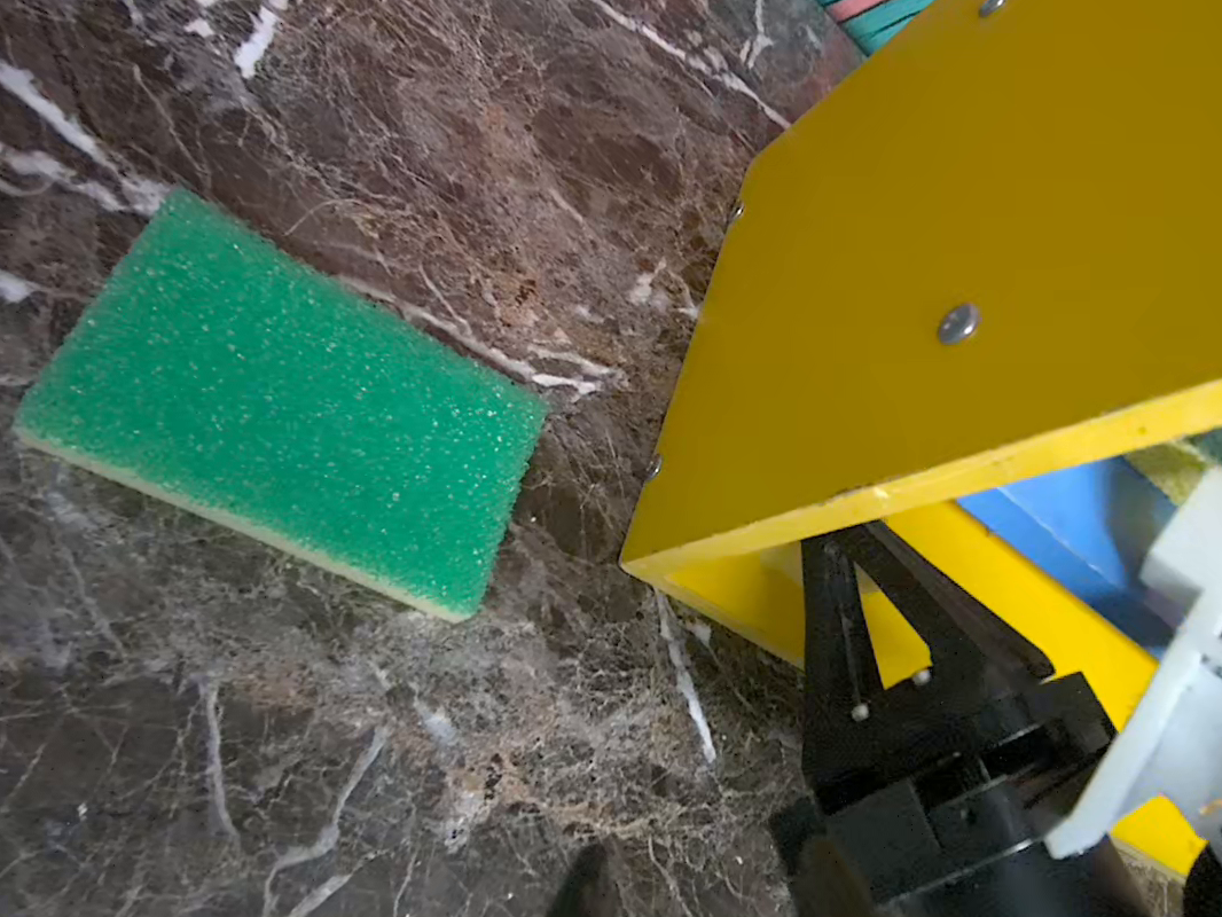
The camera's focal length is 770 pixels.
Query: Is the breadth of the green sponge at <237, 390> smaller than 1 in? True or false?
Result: False.
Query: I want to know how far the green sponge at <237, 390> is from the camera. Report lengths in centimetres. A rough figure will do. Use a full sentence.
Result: The green sponge at <237, 390> lies at roughly 20 cm from the camera.
